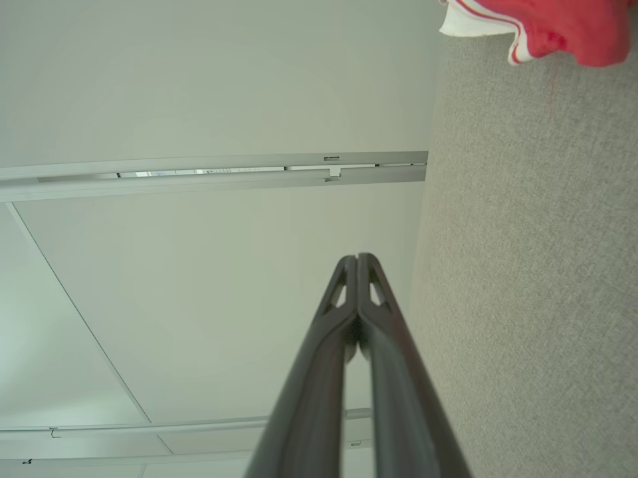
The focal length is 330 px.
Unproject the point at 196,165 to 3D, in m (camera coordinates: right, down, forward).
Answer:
(-0.261, -0.159, 0.736)

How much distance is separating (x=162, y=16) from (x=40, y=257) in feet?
2.14

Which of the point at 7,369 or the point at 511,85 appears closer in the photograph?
the point at 511,85

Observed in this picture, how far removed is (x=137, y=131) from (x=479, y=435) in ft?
2.53

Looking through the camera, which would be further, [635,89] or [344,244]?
[344,244]

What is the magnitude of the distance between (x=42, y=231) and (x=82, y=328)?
314 mm

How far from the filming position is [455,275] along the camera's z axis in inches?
12.11

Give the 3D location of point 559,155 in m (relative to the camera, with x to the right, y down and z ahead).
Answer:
(0.129, -0.045, 0.164)

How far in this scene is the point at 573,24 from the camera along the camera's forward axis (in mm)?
112

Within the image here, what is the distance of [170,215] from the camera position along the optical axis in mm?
796

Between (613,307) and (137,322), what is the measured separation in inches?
42.28

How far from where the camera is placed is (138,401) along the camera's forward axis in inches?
45.89

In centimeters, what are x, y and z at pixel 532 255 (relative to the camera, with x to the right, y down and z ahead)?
(13.2, 1.0, 19.0)

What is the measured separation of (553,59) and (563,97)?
24 millimetres

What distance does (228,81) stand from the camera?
651 millimetres

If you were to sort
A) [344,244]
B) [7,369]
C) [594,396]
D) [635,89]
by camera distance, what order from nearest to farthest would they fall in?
[635,89] < [594,396] < [344,244] < [7,369]

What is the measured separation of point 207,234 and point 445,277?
63.3 cm

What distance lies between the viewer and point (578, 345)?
0.16m

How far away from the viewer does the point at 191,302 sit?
0.94 meters

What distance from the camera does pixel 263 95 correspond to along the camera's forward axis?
666 millimetres

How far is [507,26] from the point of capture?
167mm

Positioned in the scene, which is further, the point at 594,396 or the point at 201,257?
the point at 201,257

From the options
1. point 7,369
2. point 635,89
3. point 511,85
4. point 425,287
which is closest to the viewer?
point 635,89
